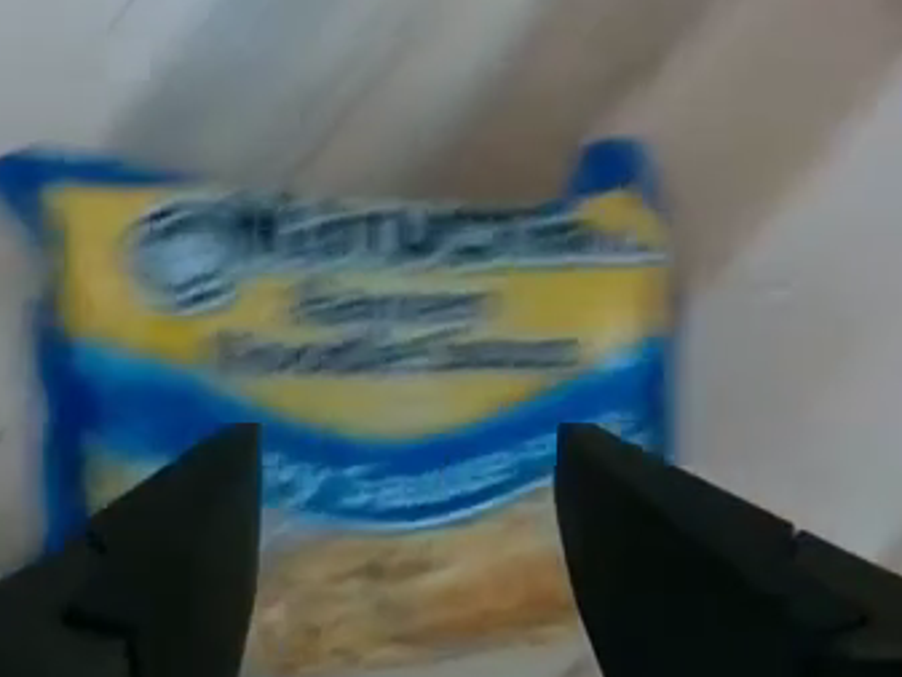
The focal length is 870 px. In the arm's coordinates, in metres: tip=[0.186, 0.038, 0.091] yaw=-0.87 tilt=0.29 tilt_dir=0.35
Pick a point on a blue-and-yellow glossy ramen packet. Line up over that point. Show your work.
Blue-and-yellow glossy ramen packet: at (349, 402)
Spot straight below the gripper: (356, 396)
Error right in the image ~ -0.001 m
Error up in the image ~ -0.001 m
Image right, in the arm's axes = (cos(yaw), sin(yaw)) = (cos(-0.87), sin(-0.87)) = (0.645, -0.764)
Image up, in the arm's axes = (-sin(yaw), cos(yaw)) = (0.764, 0.645)
Move = error right * image right + error up * image up = -0.001 * (0.645, -0.764) + (-0.001) * (0.764, 0.645) = (-0.001, 0.000) m
Target = tip + move = (0.186, 0.038) + (-0.001, 0.000) = (0.185, 0.038) m
Length of the move = sqrt((-0.001)**2 + 0.000**2) = 0.001 m
Already lined up (within 0.02 m)? 0.001 < 0.02, so yes
